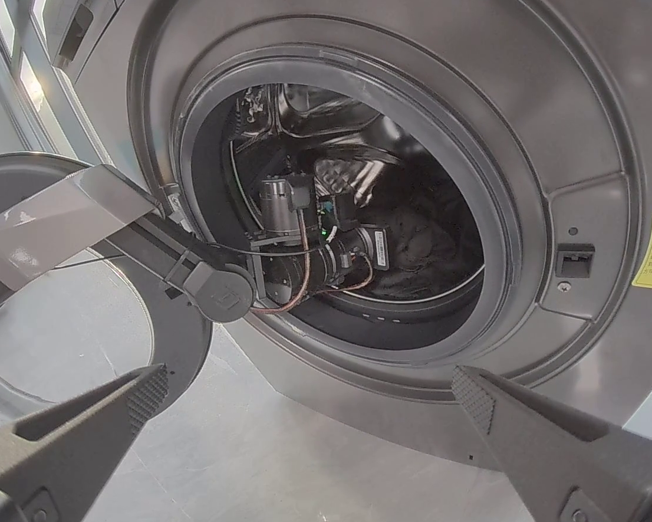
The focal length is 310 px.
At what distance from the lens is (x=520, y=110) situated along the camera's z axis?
0.118 metres

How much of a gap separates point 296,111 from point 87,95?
13.55 inches

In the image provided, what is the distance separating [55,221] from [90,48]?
7.54 inches

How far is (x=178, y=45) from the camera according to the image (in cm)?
17.6

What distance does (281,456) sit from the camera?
1.887ft

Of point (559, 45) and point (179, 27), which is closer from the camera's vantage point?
point (559, 45)

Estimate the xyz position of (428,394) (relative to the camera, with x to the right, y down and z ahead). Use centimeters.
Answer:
(11.9, 15.7, 34.1)

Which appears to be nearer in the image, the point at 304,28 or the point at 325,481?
the point at 304,28

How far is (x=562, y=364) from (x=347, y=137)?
43.5 cm

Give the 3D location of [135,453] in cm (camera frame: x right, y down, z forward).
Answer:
(-47.5, 51.9, 65.2)

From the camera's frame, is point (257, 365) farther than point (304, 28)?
Yes

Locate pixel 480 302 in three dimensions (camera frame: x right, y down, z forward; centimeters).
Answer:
(11.2, 3.2, 21.3)

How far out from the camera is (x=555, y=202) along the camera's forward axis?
14.1 cm

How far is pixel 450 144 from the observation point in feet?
0.478

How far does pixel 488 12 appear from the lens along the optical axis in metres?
0.093

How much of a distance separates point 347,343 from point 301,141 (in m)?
0.371

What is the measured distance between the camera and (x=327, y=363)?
0.421 meters

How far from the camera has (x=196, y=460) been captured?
0.607 meters

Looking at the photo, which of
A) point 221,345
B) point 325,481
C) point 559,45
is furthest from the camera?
point 221,345

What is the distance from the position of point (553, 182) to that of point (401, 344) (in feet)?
0.745

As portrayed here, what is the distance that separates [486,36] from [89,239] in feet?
0.913

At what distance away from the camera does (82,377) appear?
94.8 cm

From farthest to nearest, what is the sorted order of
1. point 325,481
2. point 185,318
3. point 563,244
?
point 325,481
point 185,318
point 563,244
